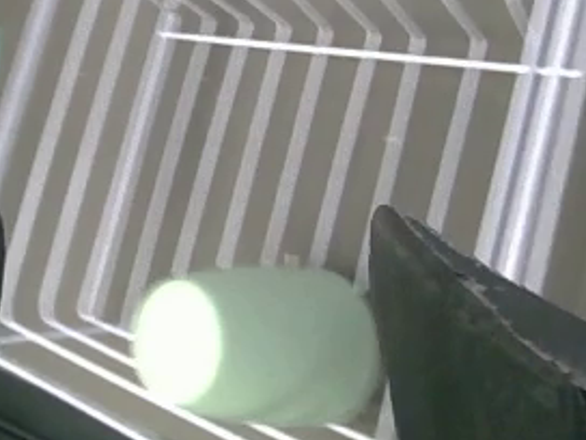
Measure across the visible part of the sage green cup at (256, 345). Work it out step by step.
Real span ~ 6.6 cm
Edge pixels: (256, 268), (256, 421)
Span in the image = 421 - 268 = 153 px
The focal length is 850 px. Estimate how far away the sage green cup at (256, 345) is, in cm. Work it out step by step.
Depth = focal length * real span / span in the image = 850 * 6.6 / 153 = 36.7 cm
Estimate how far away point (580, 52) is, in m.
0.40
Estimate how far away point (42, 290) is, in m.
0.61
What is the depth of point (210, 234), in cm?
51.8
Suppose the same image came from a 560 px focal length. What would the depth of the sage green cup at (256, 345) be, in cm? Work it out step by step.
Depth = focal length * real span / span in the image = 560 * 6.6 / 153 = 24.2 cm
